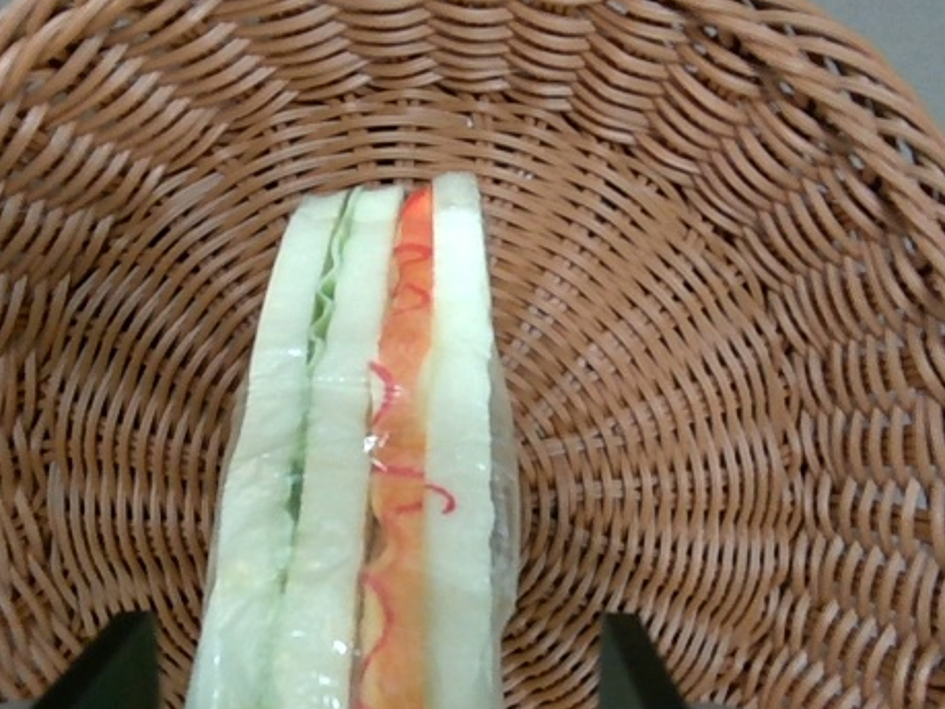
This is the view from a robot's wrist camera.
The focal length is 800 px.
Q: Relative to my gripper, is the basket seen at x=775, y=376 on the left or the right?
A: right
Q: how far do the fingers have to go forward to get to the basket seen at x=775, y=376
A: 0.063 metres
